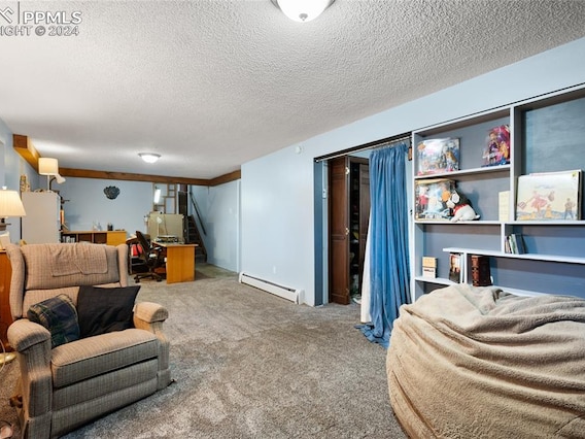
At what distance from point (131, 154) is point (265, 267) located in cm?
322

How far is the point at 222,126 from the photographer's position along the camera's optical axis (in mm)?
3766

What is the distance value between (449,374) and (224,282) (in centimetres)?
499

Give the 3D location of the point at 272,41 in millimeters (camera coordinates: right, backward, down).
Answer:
(-137, -1963, -1184)

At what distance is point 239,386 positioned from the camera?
2196mm

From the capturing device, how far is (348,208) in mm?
4518

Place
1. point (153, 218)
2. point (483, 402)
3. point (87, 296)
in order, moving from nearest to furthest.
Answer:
point (483, 402) → point (87, 296) → point (153, 218)

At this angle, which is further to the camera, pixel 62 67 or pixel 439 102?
pixel 439 102

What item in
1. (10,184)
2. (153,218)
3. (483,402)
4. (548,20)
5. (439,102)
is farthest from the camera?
(153,218)

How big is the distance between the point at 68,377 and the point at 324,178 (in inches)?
145

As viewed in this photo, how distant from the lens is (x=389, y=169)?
3.38 metres

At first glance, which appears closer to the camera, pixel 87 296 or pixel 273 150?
pixel 87 296

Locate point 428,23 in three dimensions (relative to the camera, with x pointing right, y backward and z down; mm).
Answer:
(828, -1829, -1195)

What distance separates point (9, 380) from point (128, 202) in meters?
6.44

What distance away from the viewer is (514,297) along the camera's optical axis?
1972 mm

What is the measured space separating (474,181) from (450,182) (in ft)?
0.60

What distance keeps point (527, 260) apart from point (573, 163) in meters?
0.76

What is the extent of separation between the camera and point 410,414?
1.66 m

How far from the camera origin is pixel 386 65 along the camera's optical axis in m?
2.32

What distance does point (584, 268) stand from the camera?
6.89 ft

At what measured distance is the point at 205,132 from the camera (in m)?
4.04

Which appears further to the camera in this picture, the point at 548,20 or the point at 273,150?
the point at 273,150

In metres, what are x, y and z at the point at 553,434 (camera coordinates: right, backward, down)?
(0.98, -1.14, 0.80)
